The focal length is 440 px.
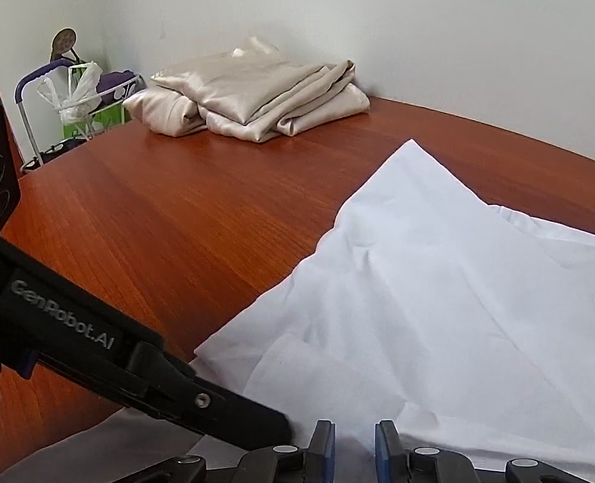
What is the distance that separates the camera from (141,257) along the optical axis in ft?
1.16

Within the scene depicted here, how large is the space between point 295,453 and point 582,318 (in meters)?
0.16

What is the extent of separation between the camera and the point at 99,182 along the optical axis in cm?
54.0

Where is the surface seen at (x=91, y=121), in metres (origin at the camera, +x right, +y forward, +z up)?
(-0.712, 1.389, 0.436)

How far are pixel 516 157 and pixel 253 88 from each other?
33.7cm

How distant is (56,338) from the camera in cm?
11.1

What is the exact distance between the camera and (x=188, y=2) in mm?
921

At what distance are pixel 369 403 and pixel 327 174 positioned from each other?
28.4 cm

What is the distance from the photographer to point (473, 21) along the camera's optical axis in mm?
426

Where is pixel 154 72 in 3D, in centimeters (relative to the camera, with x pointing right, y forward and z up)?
(-45.5, 129.0, 54.2)

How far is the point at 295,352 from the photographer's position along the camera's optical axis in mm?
192

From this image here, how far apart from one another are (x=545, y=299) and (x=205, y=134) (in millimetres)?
499

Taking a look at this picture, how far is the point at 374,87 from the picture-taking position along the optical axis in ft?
1.98

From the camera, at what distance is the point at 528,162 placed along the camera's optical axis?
0.38 meters

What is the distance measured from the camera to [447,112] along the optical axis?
518mm

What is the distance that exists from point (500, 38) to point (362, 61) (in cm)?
22.5

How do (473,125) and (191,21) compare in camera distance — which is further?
(191,21)

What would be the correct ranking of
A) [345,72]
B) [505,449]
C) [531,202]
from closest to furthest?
[505,449] < [531,202] < [345,72]

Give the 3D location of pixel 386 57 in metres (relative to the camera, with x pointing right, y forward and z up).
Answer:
(0.110, 0.558, 0.251)

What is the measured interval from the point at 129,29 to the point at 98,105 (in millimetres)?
274

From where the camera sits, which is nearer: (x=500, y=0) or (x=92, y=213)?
(x=500, y=0)

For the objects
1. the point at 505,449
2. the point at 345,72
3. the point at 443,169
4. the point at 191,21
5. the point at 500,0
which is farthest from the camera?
the point at 191,21
